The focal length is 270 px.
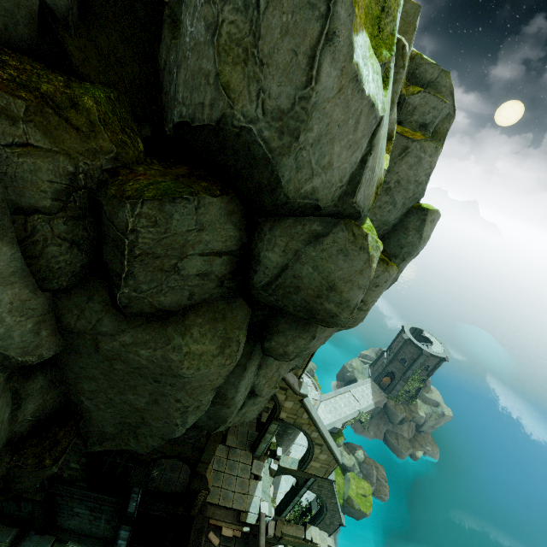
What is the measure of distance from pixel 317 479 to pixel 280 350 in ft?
68.4

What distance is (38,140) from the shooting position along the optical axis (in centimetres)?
283

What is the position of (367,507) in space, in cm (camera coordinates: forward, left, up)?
(2955, -1011, -2525)

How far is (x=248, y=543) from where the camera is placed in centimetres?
1598

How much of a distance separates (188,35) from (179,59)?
0.28m

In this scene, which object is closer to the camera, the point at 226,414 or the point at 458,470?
the point at 226,414

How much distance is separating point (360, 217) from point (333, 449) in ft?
66.7

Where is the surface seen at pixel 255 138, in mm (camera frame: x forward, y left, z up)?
(2719, 183, 1347)

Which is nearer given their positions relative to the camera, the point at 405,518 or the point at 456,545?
the point at 405,518

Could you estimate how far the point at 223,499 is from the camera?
17125 mm

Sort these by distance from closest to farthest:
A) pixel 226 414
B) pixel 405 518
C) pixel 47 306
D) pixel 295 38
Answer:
pixel 295 38, pixel 47 306, pixel 226 414, pixel 405 518

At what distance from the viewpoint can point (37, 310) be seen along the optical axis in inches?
144

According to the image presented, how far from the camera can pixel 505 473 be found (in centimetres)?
5356

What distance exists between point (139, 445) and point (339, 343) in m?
62.7

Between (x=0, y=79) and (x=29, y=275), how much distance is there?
209 cm

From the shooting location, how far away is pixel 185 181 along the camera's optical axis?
3309 millimetres

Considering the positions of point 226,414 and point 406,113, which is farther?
point 226,414

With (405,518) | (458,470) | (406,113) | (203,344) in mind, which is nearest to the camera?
(203,344)

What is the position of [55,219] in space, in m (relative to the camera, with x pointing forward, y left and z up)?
(3.25, 2.58, 0.64)

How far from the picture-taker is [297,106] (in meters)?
2.52

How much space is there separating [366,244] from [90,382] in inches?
219

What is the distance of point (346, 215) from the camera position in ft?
12.8

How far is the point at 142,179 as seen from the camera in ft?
10.2
